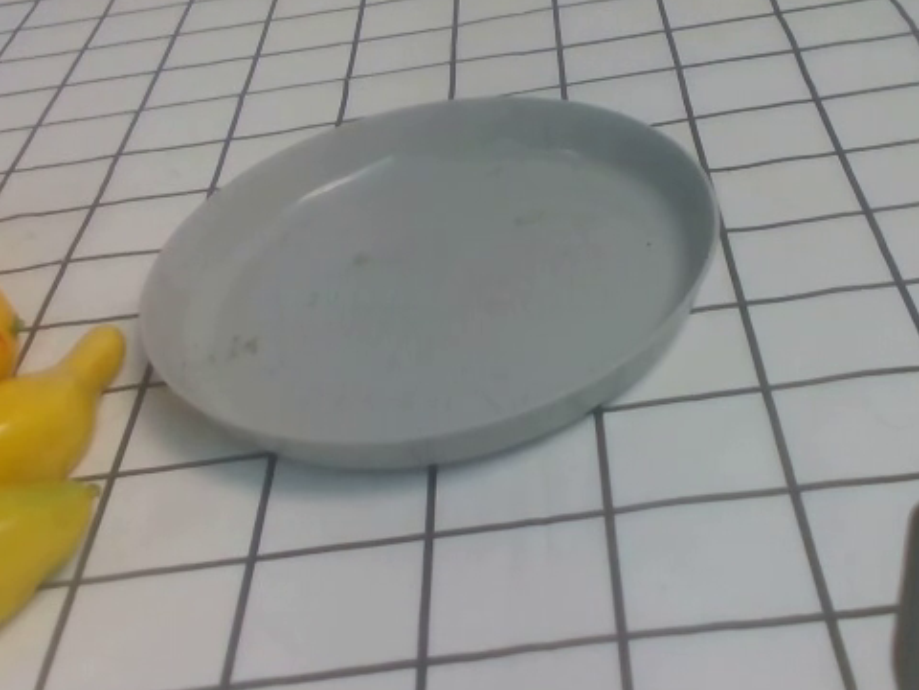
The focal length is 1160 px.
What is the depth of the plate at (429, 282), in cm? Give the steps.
Real size ≈ 18.7 cm
Edge pixels: (149, 355), (716, 213)
Apparent size = √((716 − 149)² + (355 − 213)²) = 585 px
Depth = focal length × real size / apparent size = 1160 × 18.7 / 585 = 37.1 cm
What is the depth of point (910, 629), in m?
0.115
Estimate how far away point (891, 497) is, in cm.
30.0
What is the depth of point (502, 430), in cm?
31.9
